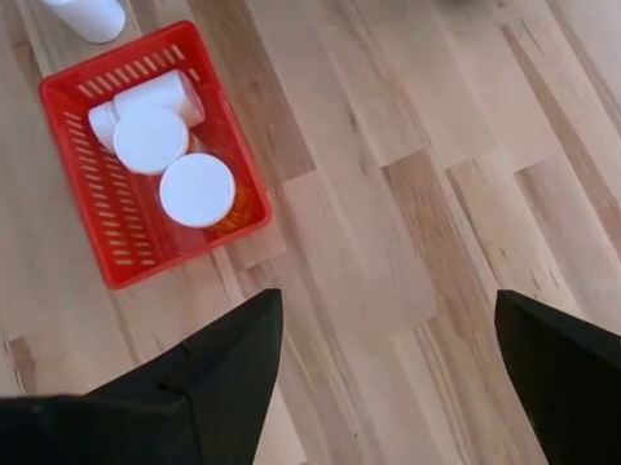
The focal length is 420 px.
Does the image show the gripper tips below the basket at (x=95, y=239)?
yes
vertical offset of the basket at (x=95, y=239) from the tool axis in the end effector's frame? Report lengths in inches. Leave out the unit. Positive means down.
1.6
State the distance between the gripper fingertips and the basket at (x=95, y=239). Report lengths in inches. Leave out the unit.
9.1
